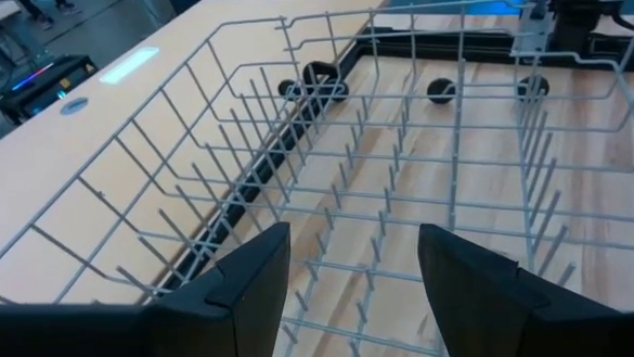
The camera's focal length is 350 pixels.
The z-distance from the camera to pixel (72, 79) is 190 cm.
The camera is separated from pixel (479, 306) by 7 cm.
The image puts pixel (230, 69) at a depth of 82 cm.
Pixel (419, 326) lies at roughly 35 cm from the camera.
Taking pixel (157, 195) as the reference, pixel (257, 105) is farther away by 11 cm.
The image puts pixel (597, 272) at a depth of 34 cm.
As the crow flies, pixel (257, 105) to pixel (479, 306) is 65 cm.
